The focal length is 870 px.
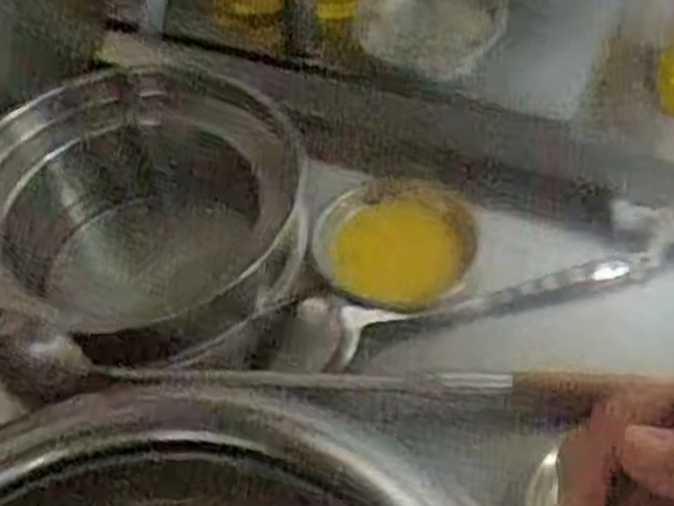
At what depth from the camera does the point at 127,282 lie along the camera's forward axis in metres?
0.862

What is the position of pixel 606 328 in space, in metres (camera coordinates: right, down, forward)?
(0.229, 0.064, 0.743)

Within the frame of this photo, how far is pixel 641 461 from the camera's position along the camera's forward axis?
286 millimetres

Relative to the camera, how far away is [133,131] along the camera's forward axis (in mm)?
826

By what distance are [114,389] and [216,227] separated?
0.297 m

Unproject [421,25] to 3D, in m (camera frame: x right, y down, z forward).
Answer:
(0.092, -0.246, 0.944)

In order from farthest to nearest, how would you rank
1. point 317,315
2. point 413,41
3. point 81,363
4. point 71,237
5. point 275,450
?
point 413,41
point 71,237
point 317,315
point 81,363
point 275,450

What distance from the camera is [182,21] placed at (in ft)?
3.180

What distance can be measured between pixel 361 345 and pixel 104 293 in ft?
0.916

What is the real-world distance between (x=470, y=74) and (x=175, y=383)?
421 mm

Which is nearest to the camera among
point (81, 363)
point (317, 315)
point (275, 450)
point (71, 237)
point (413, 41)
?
point (275, 450)

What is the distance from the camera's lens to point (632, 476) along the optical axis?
0.286 m

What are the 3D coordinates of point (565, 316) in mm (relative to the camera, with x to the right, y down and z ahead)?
(194, 54, 744)

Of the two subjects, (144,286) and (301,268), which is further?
(144,286)

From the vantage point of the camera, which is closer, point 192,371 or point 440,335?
point 192,371

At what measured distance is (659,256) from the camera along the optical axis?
769 mm

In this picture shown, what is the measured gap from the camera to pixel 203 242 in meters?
0.883

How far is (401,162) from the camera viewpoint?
0.886 m

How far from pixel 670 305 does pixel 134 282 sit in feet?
1.644

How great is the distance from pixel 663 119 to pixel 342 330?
1383mm

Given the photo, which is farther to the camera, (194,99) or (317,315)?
(194,99)

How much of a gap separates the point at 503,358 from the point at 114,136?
41.2 centimetres

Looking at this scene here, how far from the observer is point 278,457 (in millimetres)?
563
